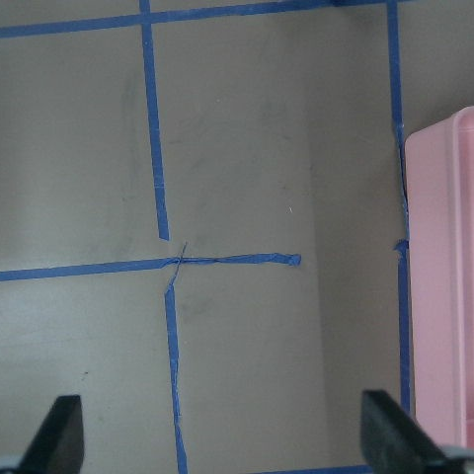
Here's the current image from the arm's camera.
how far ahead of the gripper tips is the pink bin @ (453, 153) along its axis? about 0.204 metres
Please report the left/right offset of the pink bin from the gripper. right 0.196 metres
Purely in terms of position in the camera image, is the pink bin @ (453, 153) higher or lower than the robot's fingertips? higher
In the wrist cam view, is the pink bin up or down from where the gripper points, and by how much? up 0.105 metres
